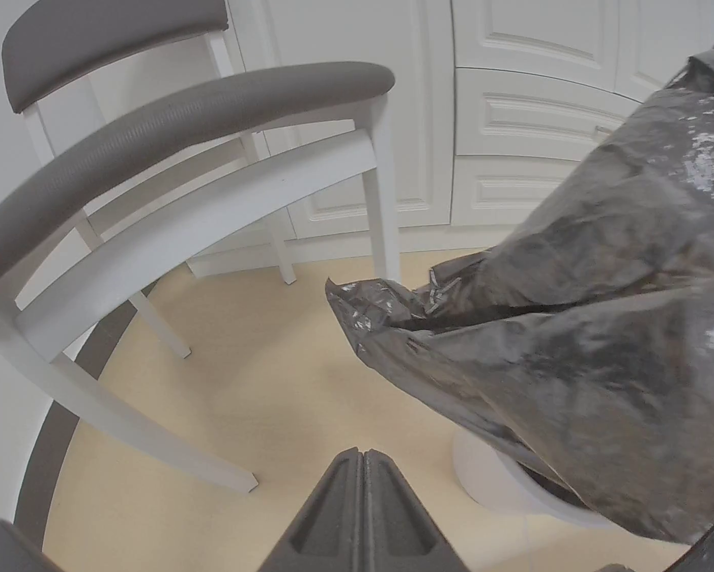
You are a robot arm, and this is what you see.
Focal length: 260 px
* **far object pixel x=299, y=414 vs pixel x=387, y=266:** pixel x=299, y=414
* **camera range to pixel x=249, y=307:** 652 mm
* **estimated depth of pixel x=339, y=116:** 237 mm
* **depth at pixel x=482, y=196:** 597 mm
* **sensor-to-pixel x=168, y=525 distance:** 272 mm
